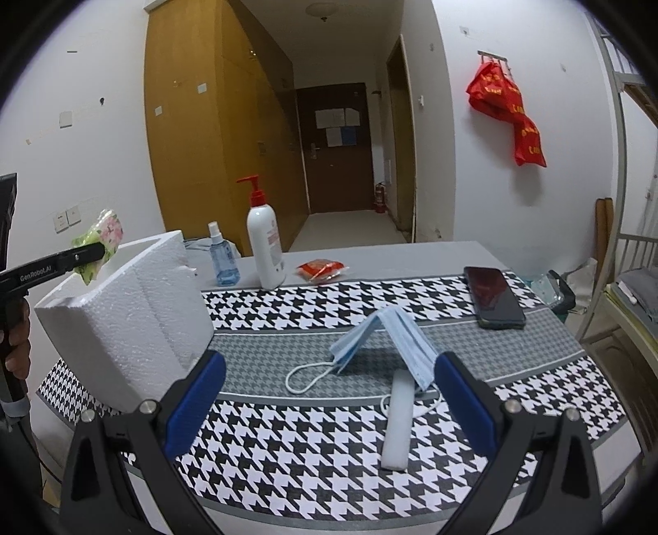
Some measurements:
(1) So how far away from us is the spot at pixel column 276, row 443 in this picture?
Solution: 19.4 centimetres.
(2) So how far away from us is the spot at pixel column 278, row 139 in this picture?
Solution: 230.2 centimetres.
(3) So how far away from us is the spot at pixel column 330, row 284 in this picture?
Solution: 43.9 centimetres.
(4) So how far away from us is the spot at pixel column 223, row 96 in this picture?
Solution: 112.9 centimetres.
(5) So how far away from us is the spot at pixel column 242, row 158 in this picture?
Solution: 151.9 centimetres.
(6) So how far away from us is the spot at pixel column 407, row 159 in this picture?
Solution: 239.8 centimetres.
